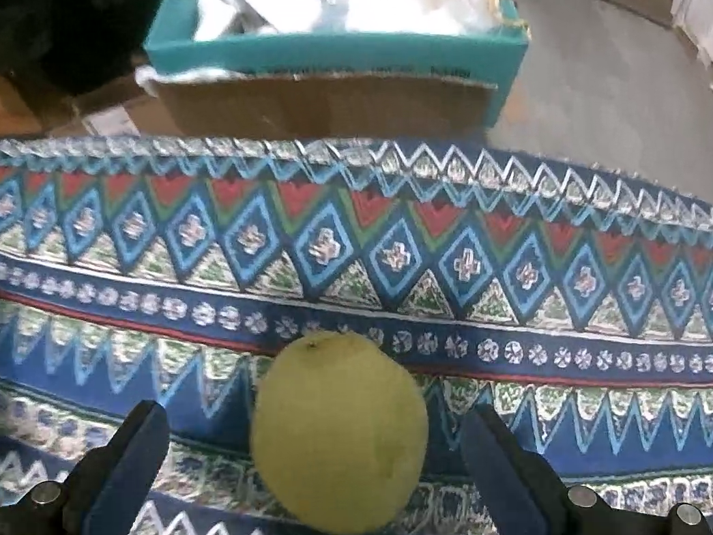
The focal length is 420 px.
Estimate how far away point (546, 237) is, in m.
0.198
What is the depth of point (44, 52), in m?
0.405
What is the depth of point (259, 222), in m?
0.205
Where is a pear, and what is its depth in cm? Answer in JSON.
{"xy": [340, 417], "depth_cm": 13.4}
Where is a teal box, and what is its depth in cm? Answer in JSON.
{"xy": [492, 57], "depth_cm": 30.4}
